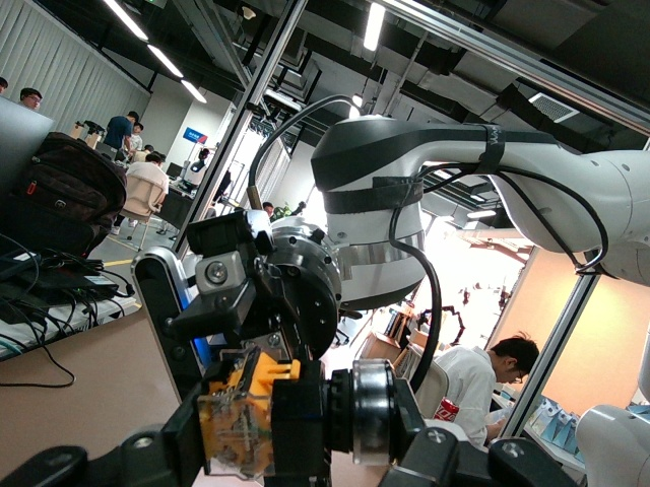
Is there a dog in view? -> No, no dog is visible.
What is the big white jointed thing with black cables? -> A robot arm.
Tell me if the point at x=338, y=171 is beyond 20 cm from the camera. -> yes
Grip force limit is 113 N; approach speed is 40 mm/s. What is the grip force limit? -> 113 N.
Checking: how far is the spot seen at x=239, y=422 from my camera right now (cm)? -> It's roughly 12.7 cm from the lens.
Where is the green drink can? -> The can is red, not green; it's near the seated man at lower right.
